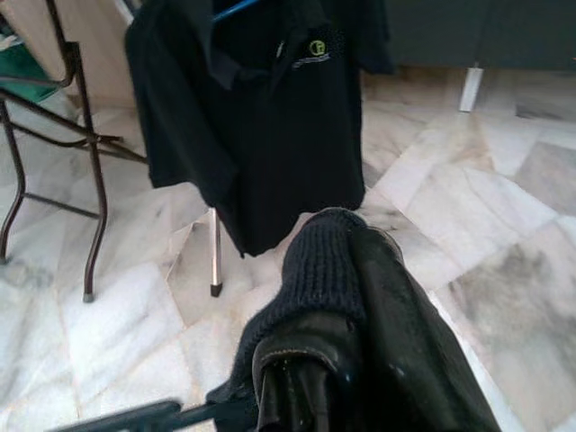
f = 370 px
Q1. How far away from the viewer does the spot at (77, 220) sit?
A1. 123.7 centimeters

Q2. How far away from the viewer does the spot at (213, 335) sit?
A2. 89.0 centimeters

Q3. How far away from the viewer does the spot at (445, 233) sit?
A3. 95.9 centimeters

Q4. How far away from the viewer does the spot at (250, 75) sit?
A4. 54.8 centimeters

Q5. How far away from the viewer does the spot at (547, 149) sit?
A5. 108.4 centimeters

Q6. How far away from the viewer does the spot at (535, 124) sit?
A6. 115.9 centimeters

